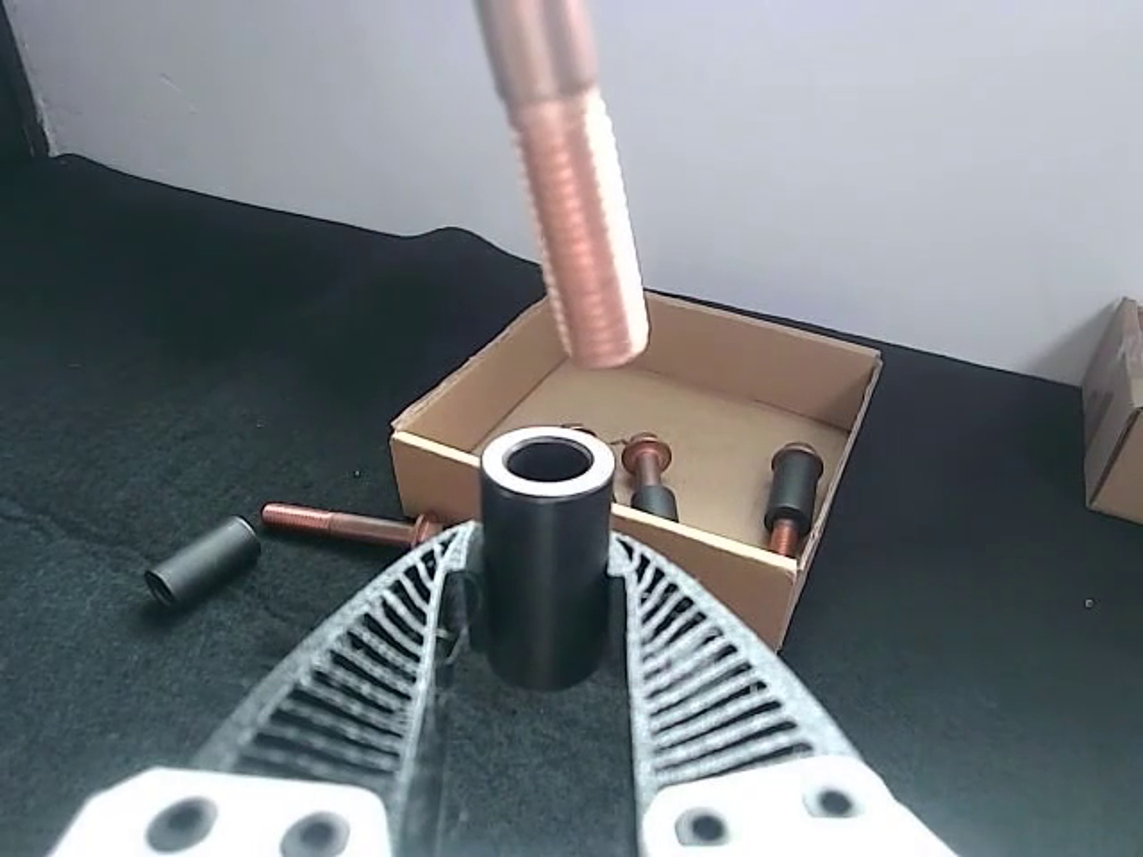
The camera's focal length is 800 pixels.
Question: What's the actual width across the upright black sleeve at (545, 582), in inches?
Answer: About 0.7 inches across.

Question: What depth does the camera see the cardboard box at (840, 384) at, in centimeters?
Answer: The depth is 36.7 centimeters.

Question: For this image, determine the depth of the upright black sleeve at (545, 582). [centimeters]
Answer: Estimated at 10.6 centimeters.

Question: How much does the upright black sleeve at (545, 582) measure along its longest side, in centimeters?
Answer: Somewhere around 3.9 centimeters.

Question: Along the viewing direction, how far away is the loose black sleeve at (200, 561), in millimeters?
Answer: Approximately 280 millimeters.

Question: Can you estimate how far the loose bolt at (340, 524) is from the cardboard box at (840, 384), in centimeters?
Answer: Around 22.4 centimeters.

